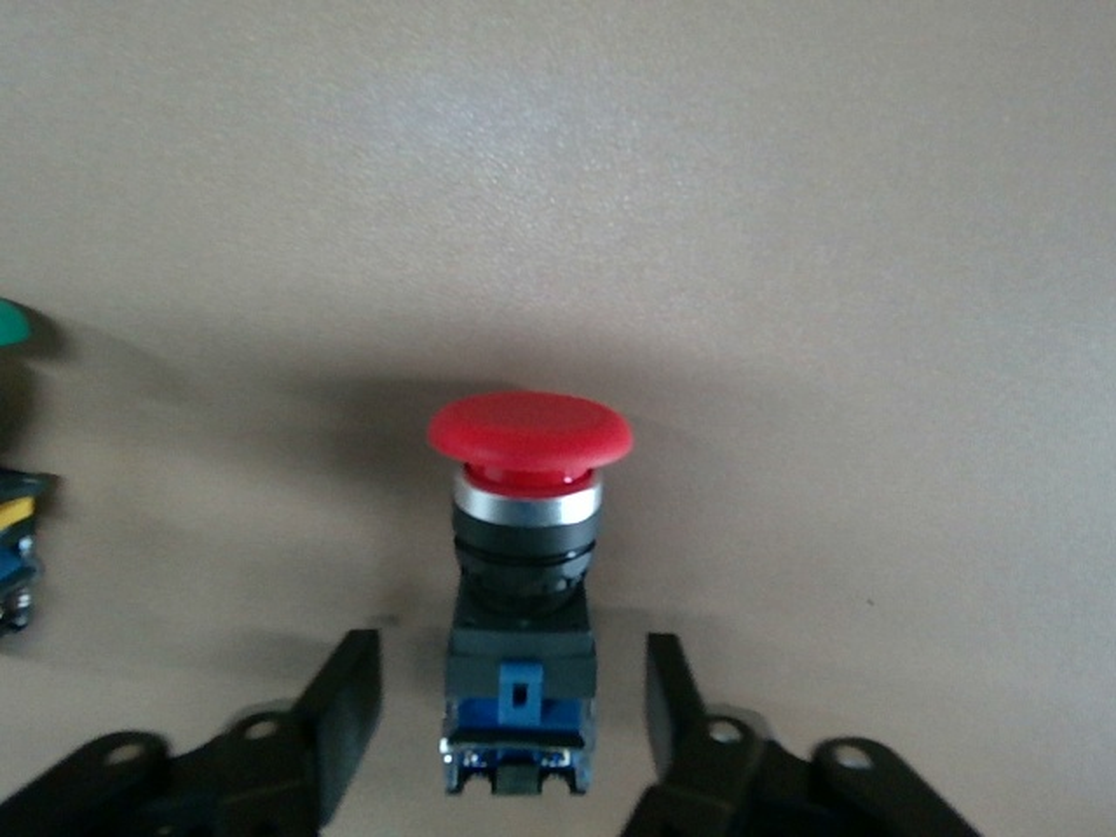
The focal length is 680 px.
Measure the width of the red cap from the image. ~3.7 cm
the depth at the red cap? ~12.1 cm
